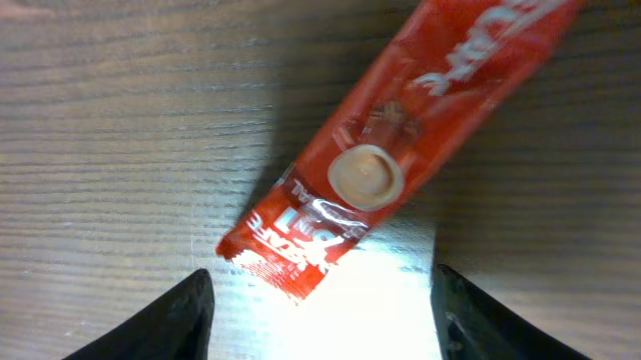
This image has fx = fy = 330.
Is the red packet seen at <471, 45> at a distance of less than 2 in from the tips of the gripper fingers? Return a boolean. False
